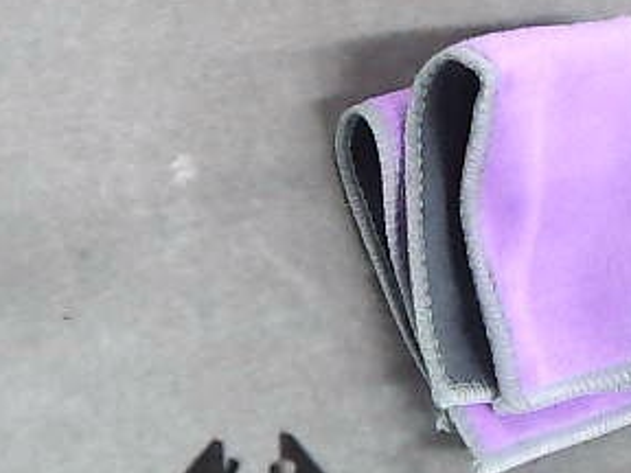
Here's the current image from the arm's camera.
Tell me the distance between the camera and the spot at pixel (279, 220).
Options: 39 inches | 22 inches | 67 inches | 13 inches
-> 13 inches
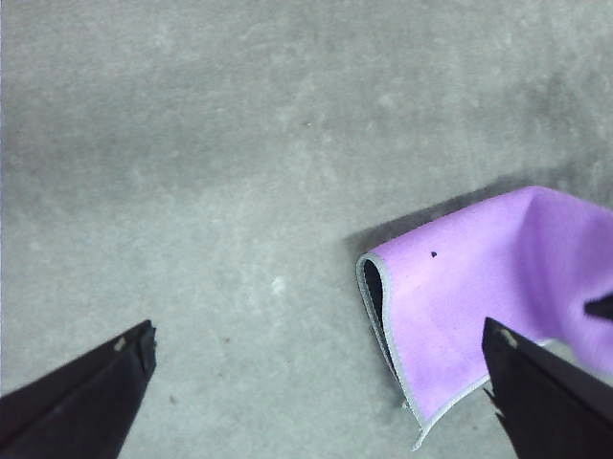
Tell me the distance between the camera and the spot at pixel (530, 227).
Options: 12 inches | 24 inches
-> 12 inches
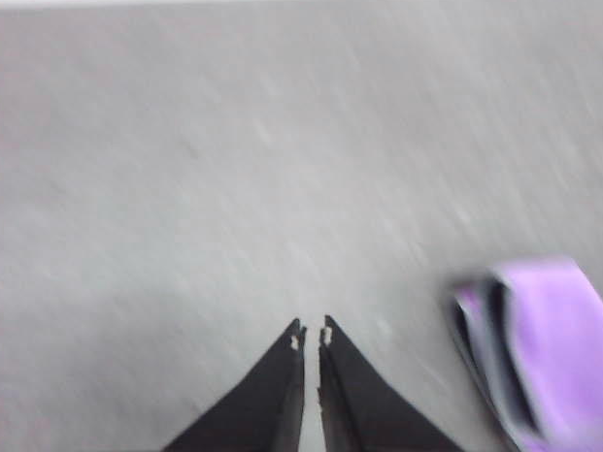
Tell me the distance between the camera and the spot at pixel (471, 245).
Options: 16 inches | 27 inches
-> 16 inches
